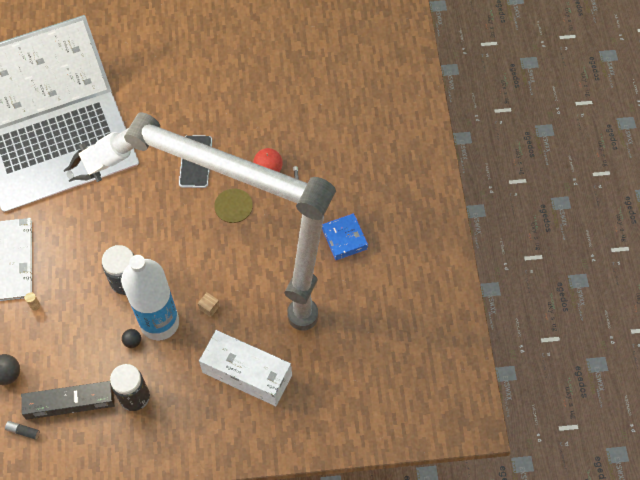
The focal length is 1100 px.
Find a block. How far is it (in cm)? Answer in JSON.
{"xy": [208, 304], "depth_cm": 242.7}
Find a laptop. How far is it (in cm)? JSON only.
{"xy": [52, 112], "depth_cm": 268.3}
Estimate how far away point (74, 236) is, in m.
2.54
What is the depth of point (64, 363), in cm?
240.4
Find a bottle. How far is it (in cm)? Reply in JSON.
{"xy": [150, 298], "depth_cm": 222.7}
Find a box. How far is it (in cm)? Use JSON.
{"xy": [344, 236], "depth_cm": 250.5}
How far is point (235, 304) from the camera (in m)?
2.46
